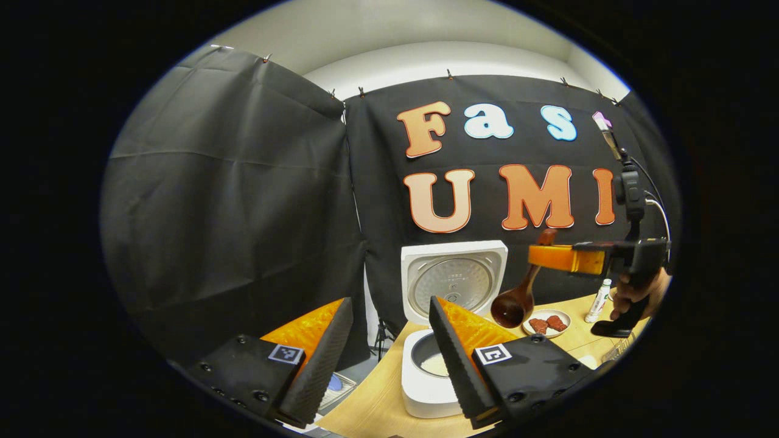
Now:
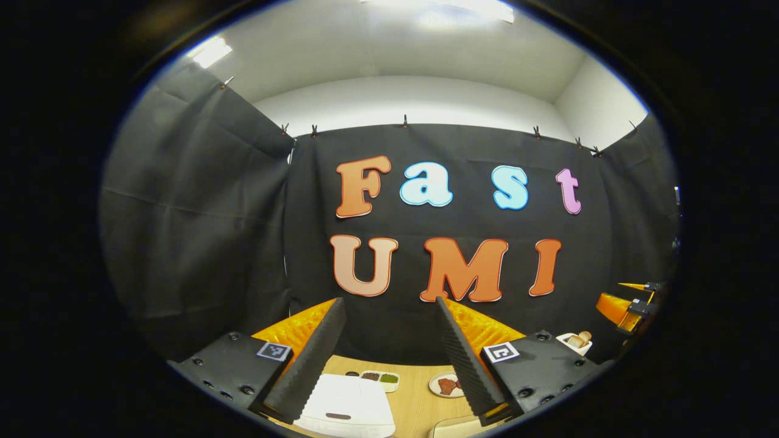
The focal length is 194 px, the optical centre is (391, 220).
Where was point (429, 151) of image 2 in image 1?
[480, 95]
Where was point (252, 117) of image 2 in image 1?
[301, 84]
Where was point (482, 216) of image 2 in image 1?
[543, 145]
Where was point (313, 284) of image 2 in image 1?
[387, 232]
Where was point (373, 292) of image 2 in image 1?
[455, 226]
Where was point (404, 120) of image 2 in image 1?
[448, 74]
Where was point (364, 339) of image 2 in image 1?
hidden
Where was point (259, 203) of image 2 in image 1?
[327, 156]
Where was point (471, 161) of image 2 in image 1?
[520, 102]
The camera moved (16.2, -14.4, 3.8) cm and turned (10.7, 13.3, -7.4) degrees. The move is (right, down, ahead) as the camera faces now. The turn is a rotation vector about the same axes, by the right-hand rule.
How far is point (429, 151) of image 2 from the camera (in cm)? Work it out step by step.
In image 1: (480, 95)
Lens distortion: too large to triangulate
Depth ≈ 91.5 cm
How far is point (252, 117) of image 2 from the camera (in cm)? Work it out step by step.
In image 1: (301, 84)
Lens distortion: too large to triangulate
Depth ≈ 59.8 cm
